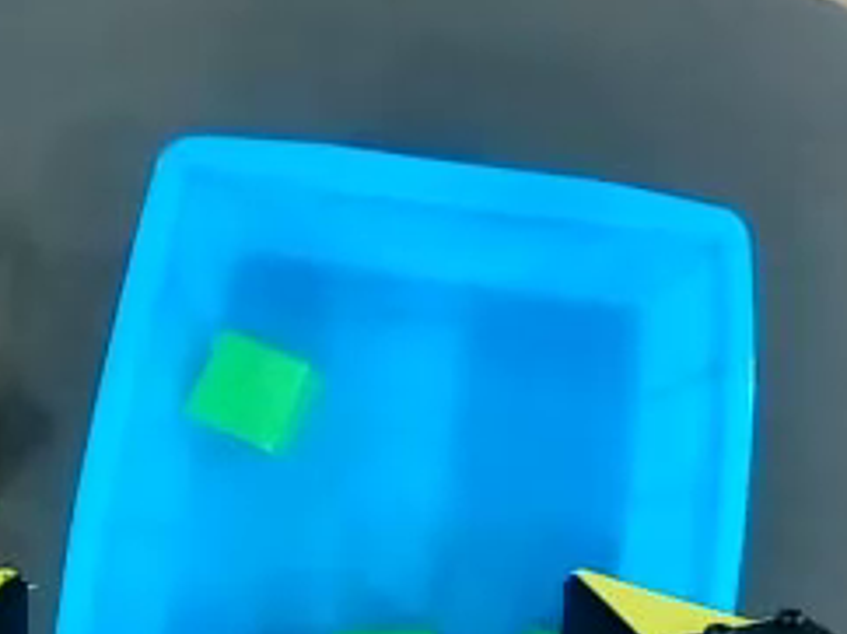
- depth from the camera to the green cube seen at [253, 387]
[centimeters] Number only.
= 22.1
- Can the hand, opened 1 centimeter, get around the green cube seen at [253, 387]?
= no
